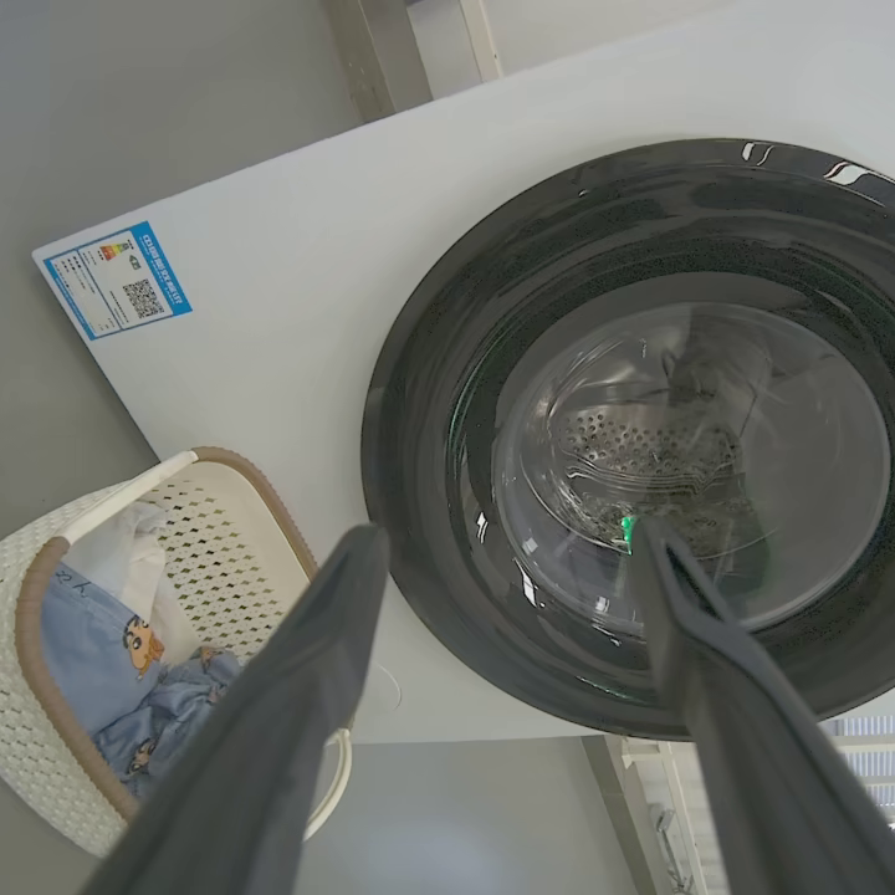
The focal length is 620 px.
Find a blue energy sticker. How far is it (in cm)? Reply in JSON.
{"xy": [121, 290], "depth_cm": 44.0}
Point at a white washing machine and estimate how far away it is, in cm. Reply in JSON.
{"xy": [679, 284], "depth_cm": 38.4}
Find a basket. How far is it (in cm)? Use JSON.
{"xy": [243, 567], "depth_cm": 51.1}
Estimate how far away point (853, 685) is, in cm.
48.0
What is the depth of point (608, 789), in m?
1.793
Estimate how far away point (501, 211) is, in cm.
35.0
